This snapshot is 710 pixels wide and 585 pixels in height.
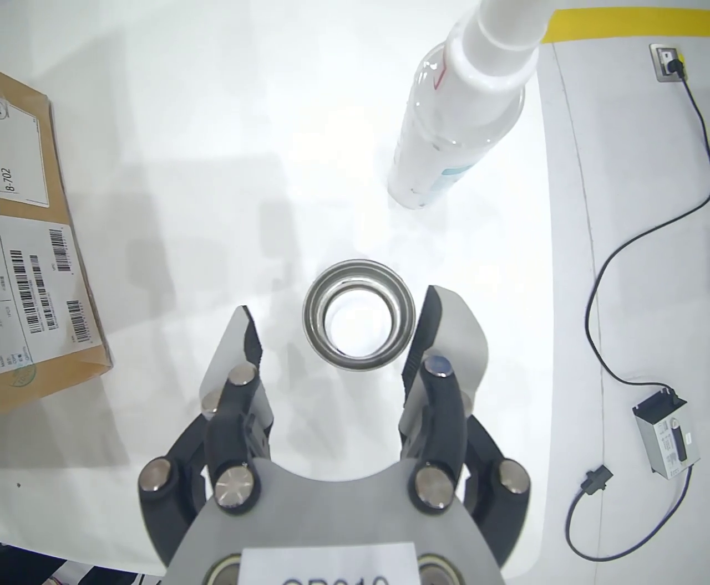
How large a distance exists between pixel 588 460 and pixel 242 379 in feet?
3.65

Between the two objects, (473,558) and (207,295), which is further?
(207,295)

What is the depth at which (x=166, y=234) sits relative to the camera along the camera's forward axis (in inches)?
7.92

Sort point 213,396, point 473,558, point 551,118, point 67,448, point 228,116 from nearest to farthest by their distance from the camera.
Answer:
point 473,558, point 213,396, point 228,116, point 67,448, point 551,118

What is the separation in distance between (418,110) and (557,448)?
1.03 m

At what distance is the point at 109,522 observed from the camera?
9.63 inches

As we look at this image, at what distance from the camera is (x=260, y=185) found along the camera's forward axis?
19.1 centimetres

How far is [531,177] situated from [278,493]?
0.740ft

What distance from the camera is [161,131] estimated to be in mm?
190

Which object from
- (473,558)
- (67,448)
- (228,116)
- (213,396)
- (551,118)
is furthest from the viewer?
(551,118)

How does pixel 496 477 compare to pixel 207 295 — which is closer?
pixel 496 477

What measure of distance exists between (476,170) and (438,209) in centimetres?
3.8

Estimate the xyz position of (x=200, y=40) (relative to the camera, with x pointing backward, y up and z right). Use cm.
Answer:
(-17.9, 19.1, -10.8)

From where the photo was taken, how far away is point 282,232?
0.20m

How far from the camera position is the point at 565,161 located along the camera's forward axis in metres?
0.68

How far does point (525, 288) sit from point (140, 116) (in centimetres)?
31.6

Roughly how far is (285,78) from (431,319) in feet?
0.65

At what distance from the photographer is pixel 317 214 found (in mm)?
192

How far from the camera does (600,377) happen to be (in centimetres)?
72.5

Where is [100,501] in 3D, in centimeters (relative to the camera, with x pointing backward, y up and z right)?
(-24.2, -19.7, -23.9)

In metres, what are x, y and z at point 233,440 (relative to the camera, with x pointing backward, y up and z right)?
(-0.068, -0.037, -0.029)

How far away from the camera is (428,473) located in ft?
0.19

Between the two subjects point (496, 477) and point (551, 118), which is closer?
point (496, 477)
